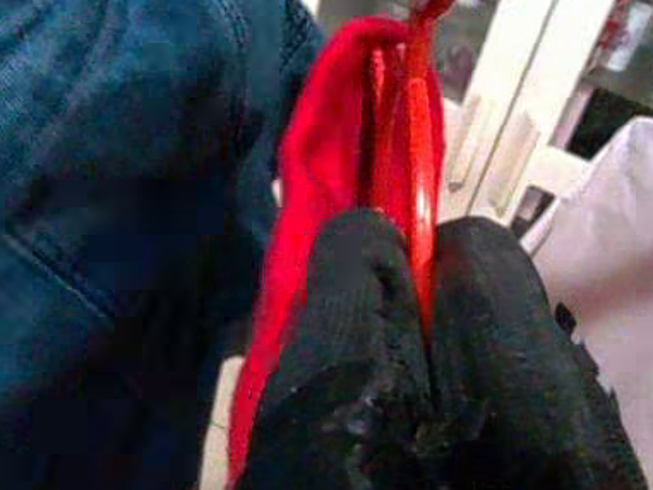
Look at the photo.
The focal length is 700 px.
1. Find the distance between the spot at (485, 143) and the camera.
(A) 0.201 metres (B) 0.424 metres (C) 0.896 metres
C
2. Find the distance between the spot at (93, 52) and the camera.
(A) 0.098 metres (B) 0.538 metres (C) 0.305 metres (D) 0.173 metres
D
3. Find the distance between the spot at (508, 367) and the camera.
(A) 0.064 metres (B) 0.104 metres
A
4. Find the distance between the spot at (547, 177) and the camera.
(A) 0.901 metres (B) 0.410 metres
A
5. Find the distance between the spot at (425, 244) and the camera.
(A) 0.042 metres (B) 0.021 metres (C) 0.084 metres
C
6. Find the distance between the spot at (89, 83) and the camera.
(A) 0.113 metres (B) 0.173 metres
B
